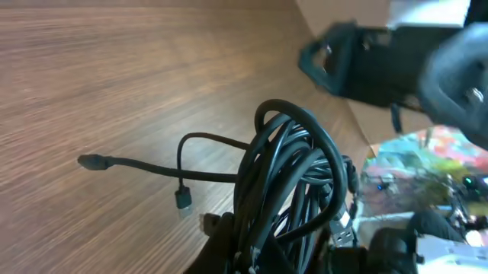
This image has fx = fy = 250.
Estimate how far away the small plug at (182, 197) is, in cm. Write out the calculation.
Real span: about 3.6 cm
Edges: (181, 187), (186, 216)
Span in pixels = sqrt((186 - 181)^2 + (216 - 187)^2) = 29 px
Depth = focal length * real span / span in pixels = 250 * 3.6 / 29 = 31.0 cm
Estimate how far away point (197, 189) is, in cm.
32.8
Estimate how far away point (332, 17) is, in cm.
75.1
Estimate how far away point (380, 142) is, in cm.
84.9
